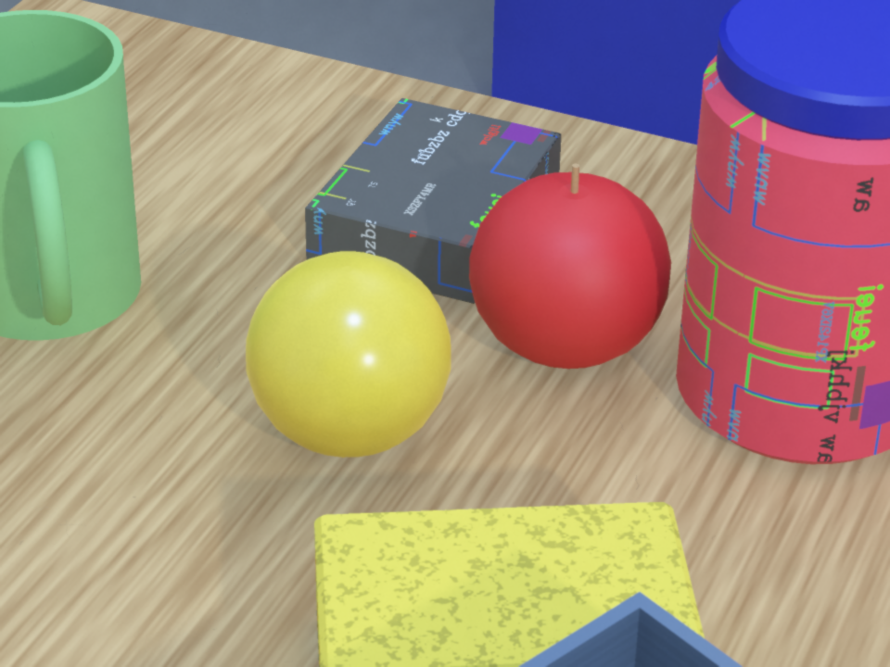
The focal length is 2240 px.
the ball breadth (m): 0.07
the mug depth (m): 0.75
